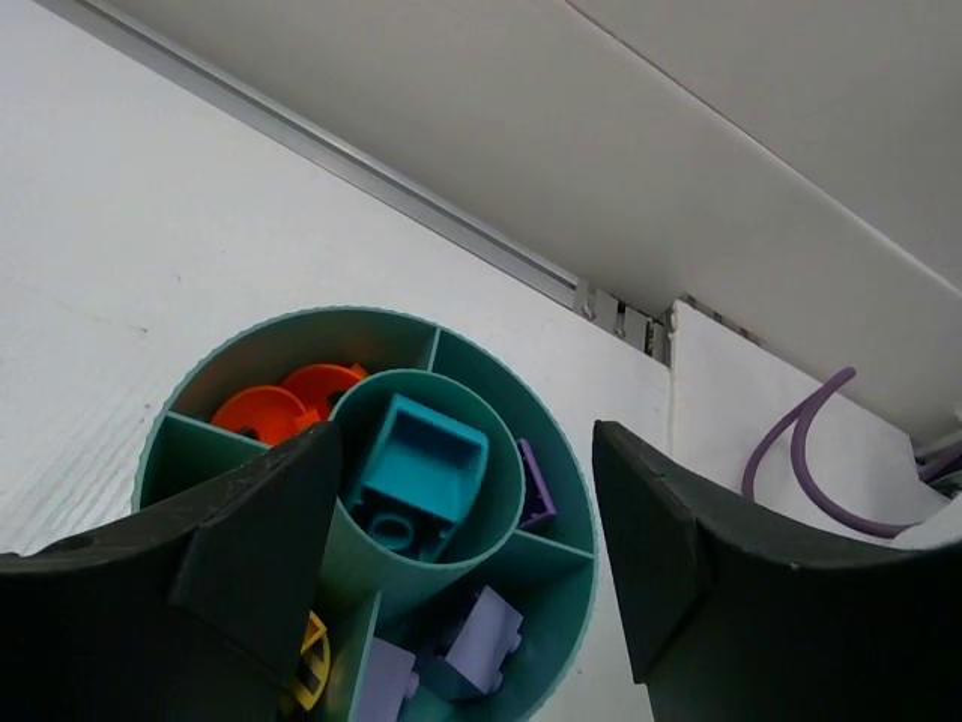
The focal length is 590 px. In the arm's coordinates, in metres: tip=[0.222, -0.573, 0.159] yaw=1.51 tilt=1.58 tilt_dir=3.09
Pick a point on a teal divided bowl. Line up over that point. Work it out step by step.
Teal divided bowl: at (376, 593)
Going straight down, the gripper lands at: (419, 487)
Error right in the picture ≈ -0.004 m
Error up in the picture ≈ -0.026 m
Picture right, in the arm's axes = (cos(yaw), sin(yaw)) = (cos(1.51), sin(1.51)) = (0.061, 0.998)
Picture up, in the arm's axes = (-sin(yaw), cos(yaw)) = (-0.998, 0.061)
Move = error right × picture right + error up × picture up = -0.004 × (0.061, 0.998) + (-0.026) × (-0.998, 0.061) = (0.026, -0.006) m
New position = tip + move = (0.222, -0.573) + (0.026, -0.006) = (0.248, -0.579) m
Length of the move = √(0.026² + (-0.006)²) = 0.027 m
Lined up before the move (within 0.02 m)? 0.027 ≥ 0.02, so no
